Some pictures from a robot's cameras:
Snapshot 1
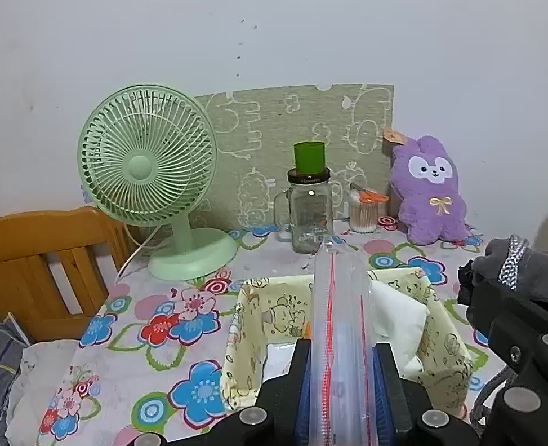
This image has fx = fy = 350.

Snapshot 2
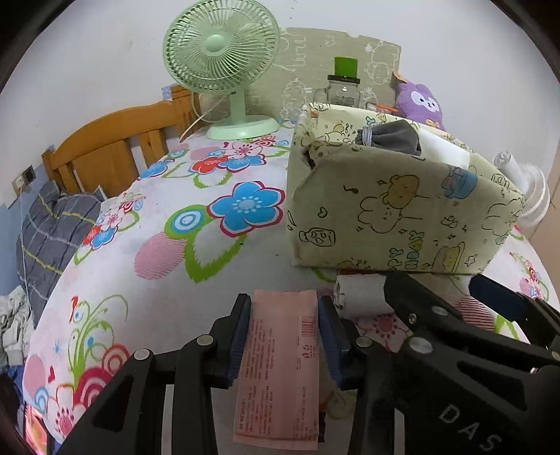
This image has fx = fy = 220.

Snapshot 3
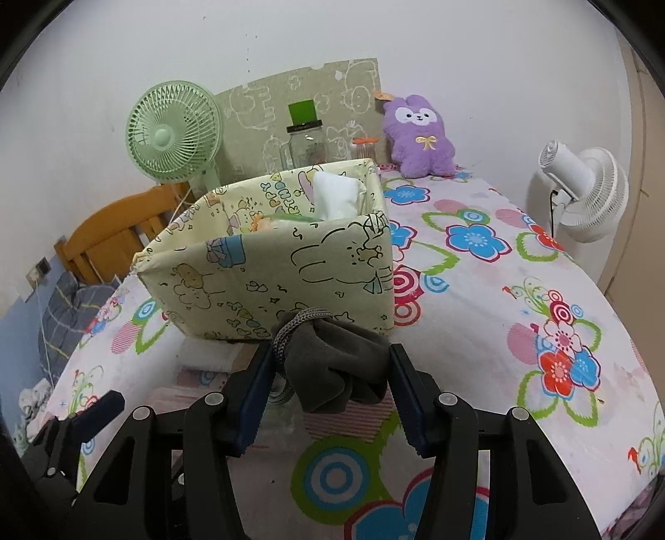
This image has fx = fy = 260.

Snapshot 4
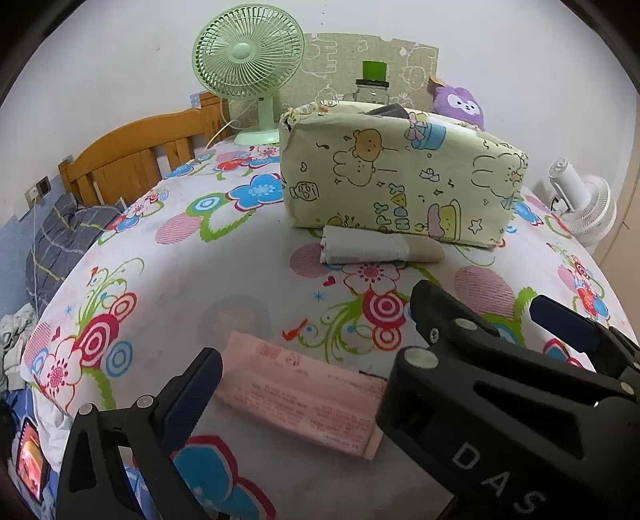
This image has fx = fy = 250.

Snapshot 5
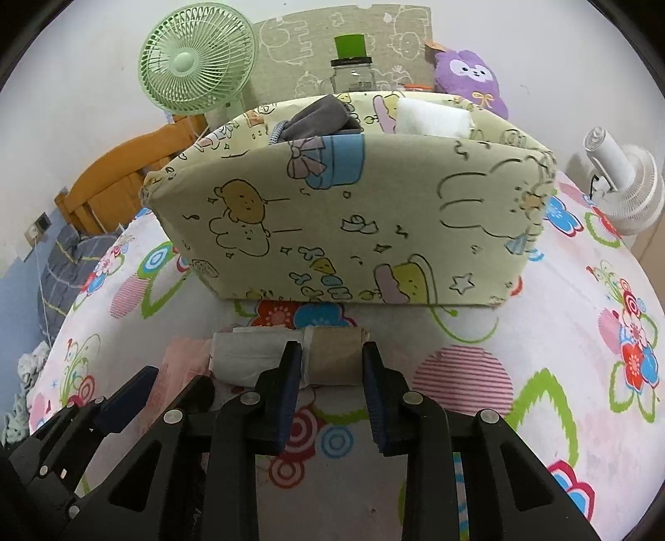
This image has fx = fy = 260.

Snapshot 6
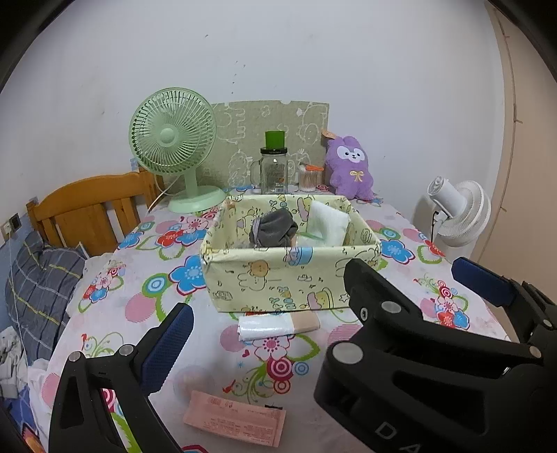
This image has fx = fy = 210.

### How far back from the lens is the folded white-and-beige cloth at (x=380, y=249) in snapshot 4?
Close to 6.7 inches.

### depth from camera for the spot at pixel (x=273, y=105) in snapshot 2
The spot at pixel (x=273, y=105) in snapshot 2 sits about 19.8 inches away.

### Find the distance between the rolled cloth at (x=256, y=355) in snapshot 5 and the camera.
Around 4.8 inches.

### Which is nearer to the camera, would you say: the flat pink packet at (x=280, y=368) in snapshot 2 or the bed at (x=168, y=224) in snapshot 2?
It's the flat pink packet.

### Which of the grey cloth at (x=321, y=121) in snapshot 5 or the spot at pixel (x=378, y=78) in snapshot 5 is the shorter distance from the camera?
the grey cloth at (x=321, y=121) in snapshot 5

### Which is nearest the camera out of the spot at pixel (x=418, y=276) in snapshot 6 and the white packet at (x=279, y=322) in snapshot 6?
The nearer one is the white packet at (x=279, y=322) in snapshot 6.

